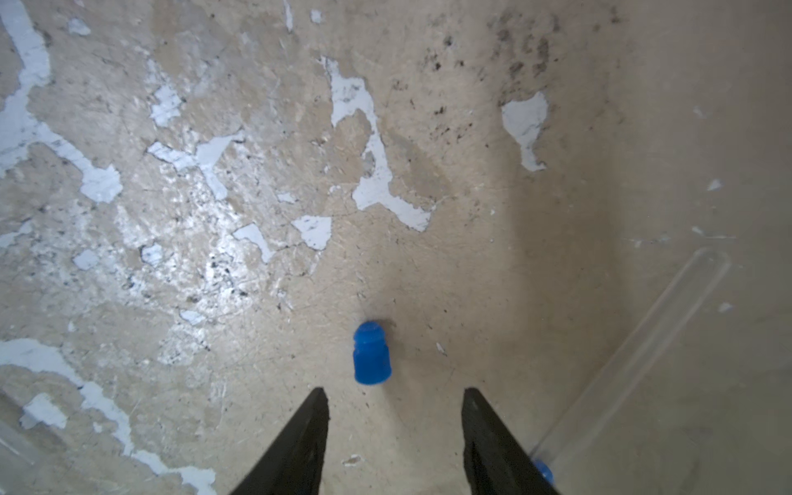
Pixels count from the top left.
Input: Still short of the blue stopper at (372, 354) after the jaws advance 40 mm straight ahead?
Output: Nope.
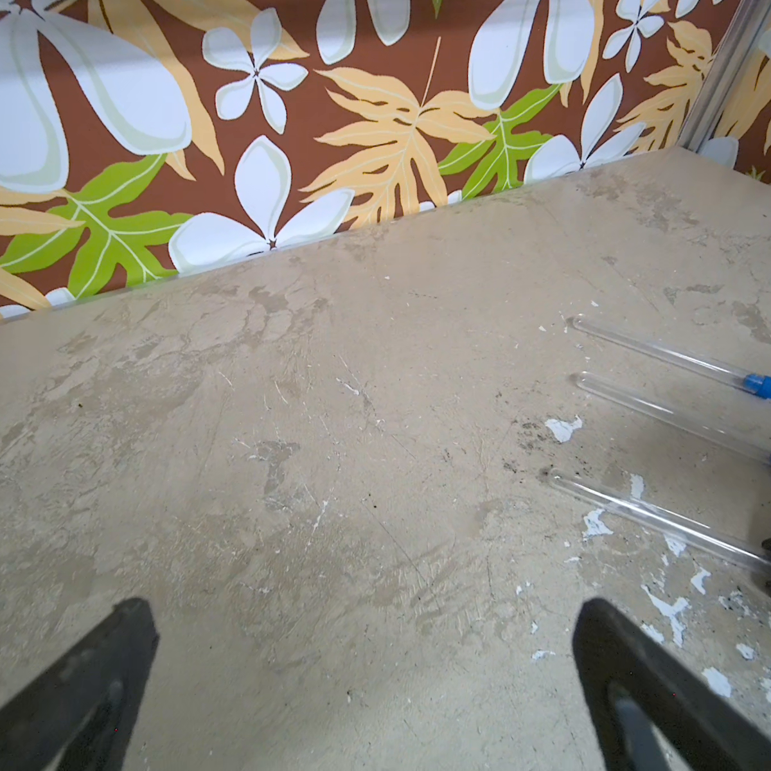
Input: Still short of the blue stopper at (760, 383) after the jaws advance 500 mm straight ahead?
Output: Nope.
